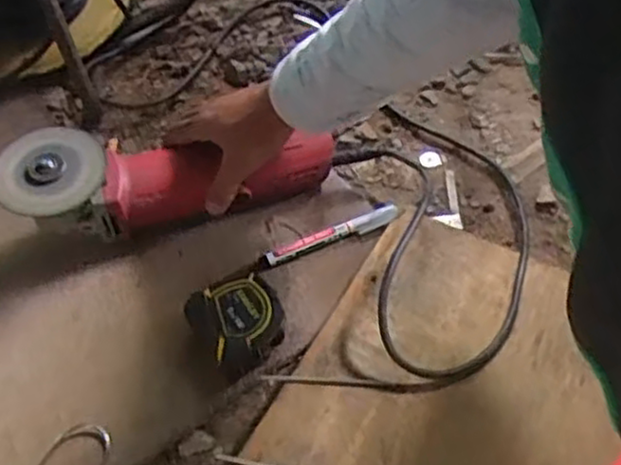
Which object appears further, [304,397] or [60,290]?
[60,290]

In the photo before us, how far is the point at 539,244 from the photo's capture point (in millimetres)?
682

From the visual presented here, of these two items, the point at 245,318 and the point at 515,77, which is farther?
the point at 515,77

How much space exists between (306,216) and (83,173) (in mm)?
205

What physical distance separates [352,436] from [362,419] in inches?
0.59

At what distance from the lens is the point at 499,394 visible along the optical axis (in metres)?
0.560

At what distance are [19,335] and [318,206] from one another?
0.290m

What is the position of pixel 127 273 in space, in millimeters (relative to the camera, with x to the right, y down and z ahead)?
(-163, 37, 659)

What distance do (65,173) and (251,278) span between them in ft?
0.587

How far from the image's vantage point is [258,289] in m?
0.606

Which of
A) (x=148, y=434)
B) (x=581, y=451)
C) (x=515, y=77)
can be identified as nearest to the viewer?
(x=581, y=451)

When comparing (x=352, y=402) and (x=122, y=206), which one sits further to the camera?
(x=122, y=206)

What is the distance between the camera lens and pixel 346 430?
54.4cm

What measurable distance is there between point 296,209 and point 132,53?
0.321 meters

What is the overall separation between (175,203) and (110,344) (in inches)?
5.35

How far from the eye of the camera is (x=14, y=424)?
1.932 ft

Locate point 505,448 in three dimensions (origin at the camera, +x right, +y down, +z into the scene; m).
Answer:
(0.144, 0.159, 0.531)

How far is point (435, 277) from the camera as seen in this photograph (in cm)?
63.1

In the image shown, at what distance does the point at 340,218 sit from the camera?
2.309 ft

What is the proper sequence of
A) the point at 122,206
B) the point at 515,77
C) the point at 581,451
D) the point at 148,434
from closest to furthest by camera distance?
the point at 581,451 → the point at 148,434 → the point at 122,206 → the point at 515,77

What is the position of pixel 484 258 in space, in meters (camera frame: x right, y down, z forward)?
(0.154, 0.023, 0.644)

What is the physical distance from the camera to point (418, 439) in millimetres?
538

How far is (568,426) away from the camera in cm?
53.9
